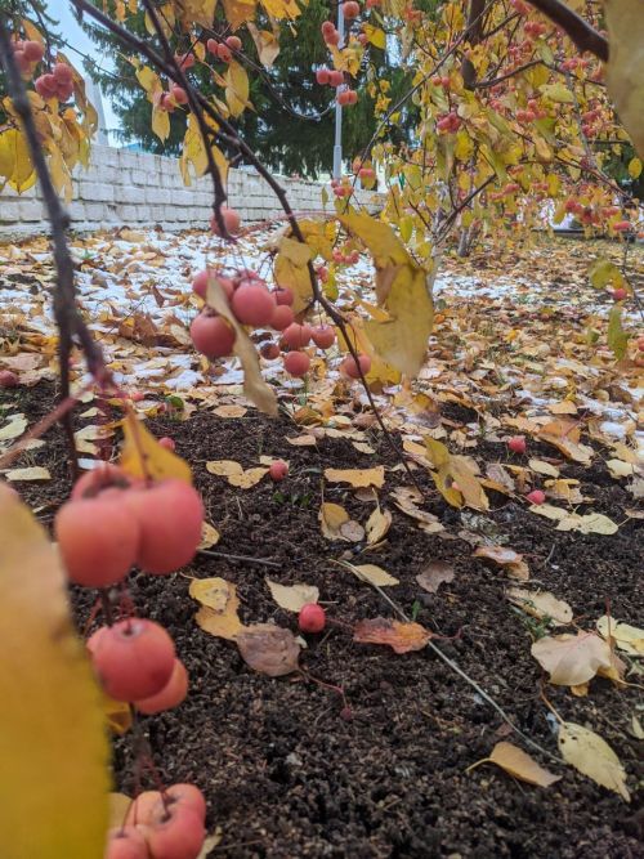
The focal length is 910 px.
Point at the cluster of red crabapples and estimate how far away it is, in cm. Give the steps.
Pixel: (47, 80)
Endpoints: (13, 41), (70, 97)
Size in pixels = √((70 − 13)² + (97 − 41)²) = 80 px
Real size ≈ 5.4 cm
Distance = focal length × real size ÷ size in pixels = 910 × 5.4 ÷ 80 = 61.4 cm
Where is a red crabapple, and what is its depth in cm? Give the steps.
Pixel: (97, 541)
Endpoints: (83, 499), (110, 584)
Size in pixels = √((110 − 83)² + (584 − 499)²) = 89 px
Real size ≈ 2.2 cm
Distance = focal length × real size ÷ size in pixels = 910 × 2.2 ÷ 89 = 22.5 cm
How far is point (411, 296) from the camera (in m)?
0.347
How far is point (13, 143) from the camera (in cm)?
58.2
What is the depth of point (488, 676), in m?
0.454
